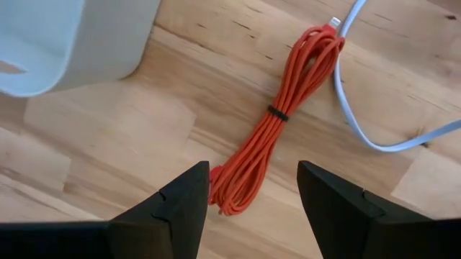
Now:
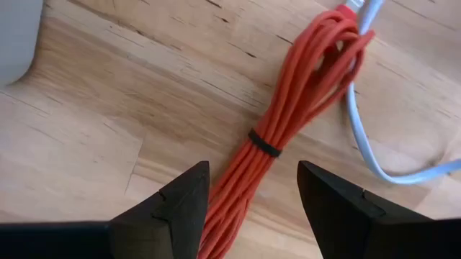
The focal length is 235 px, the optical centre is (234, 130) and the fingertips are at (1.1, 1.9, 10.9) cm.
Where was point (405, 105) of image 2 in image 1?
[380, 91]
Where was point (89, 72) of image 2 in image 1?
[169, 70]
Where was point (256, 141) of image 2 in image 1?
[272, 111]
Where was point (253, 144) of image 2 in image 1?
[269, 114]
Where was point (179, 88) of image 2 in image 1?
[223, 79]
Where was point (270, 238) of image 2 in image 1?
[283, 195]
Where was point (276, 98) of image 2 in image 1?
[284, 82]
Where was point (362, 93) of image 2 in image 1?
[346, 82]
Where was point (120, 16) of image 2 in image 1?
[190, 36]
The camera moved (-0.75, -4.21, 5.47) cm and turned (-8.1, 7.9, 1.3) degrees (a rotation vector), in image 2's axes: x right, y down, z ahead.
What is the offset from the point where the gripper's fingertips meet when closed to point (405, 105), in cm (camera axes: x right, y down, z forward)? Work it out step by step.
Match in image 1: (380, 91)
Lens distortion: small
Without the rotation = (380, 91) rotated by (8.1, -7.9, -1.3) degrees = (341, 57)
Parallax in x = 341 − 405 = -64 px
Pixels from centre = 341 − 234 = 107 px
Depth = (focal length × move right − pixels from centre × move ahead) / parallax = (235 × (-0.75) − 107 × 5.47) / (-64) = (-176.25 − 585.29) / (-64) = -761.54 / (-64) = 11.9 cm
Right of the camera = (x − centre x) × depth / focal length = (405 − 234) × 11.9 / 235 = 8.7 cm
Down from the camera = (y − centre y) × depth / focal length = (105 − 130) × 11.9 / 235 = -1.3 cm
Offset = (right, down, depth) − fingertips = (8.7, -1.3, 11.9) − (1.1, 1.9, 10.9) = (7.6, -3.2, 1.0) cm
Between the fingers? no
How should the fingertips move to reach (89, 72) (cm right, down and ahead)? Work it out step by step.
Match in image 1: (169, 70)
Lens distortion: small
Without the rotation = (169, 70) rotated by (8.1, -7.9, -1.3) degrees = (126, 31)
Parallax in y = 31 − 72 = -41 px
Pixels from centre = 31 − 130 = -99 px
Depth = (focal length × move down − pixels from centre × move ahead) / parallax = (235 × (-4.21) − (-99) × 5.47) / (-41) = (-989.35 − (-541.53)) / (-41) = -447.82 / (-41) = 10.9 cm
Right of the camera = (x − centre x) × depth / focal length = (89 − 234) × 10.9 / 235 = -6.7 cm
Down from the camera = (y − centre y) × depth / focal length = (72 − 130) × 10.9 / 235 = -2.7 cm
Offset = (right, down, depth) − fingertips = (-6.7, -2.7, 10.9) − (1.1, 1.9, 10.9) = (-7.8, -4.6, 0.0) cm
Between the fingers? no
